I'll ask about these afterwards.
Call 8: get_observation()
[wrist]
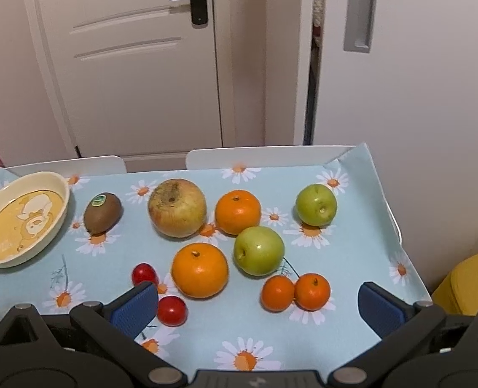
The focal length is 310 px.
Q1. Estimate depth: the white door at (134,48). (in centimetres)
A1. 116.1 cm

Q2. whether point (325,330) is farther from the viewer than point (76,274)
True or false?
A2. false

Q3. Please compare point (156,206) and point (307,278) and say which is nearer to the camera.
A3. point (307,278)

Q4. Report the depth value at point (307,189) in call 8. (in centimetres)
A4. 38.6 cm

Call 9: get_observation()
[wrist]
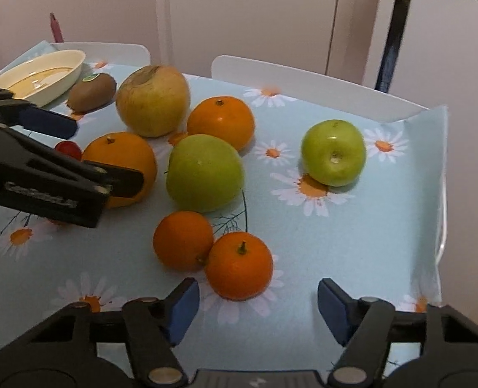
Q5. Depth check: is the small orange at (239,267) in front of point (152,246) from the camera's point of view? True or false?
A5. true

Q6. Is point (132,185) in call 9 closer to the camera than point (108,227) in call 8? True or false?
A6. true

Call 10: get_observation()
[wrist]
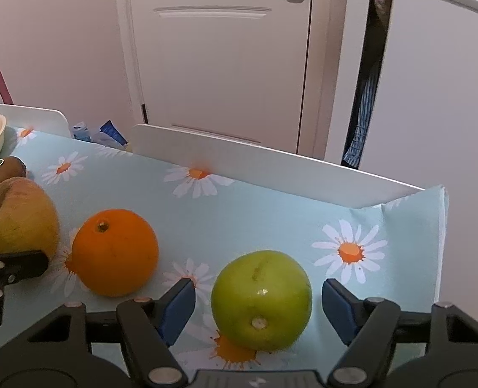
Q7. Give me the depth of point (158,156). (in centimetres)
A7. 29.3 cm

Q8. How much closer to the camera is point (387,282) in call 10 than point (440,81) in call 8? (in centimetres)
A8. 28.1 cm

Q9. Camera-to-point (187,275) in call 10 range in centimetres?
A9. 20.2 cm

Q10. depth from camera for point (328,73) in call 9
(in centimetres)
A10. 115.6 cm

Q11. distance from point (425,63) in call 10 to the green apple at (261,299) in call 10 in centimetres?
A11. 22.4 cm

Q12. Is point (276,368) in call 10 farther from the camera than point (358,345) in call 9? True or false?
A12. true

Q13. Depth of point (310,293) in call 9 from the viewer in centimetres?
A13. 18.2 cm

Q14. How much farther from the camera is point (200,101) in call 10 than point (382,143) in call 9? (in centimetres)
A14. 100.8 cm

